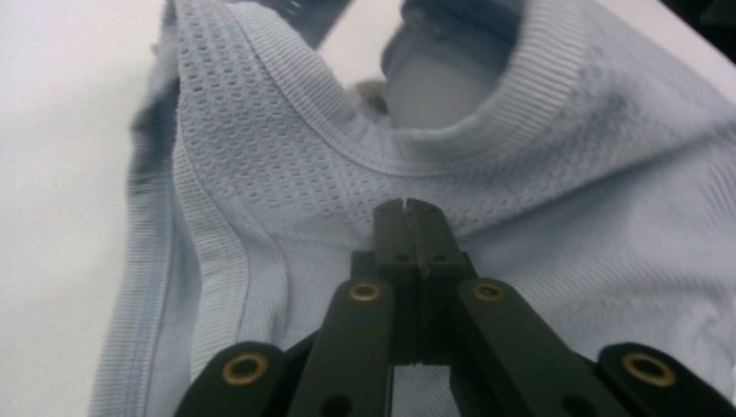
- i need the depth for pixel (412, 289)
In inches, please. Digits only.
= 3.2
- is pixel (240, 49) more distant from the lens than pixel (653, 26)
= Nope.
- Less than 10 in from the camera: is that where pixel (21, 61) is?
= Yep.
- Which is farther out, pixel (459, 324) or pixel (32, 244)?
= pixel (32, 244)
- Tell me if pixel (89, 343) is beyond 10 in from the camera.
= Nope.
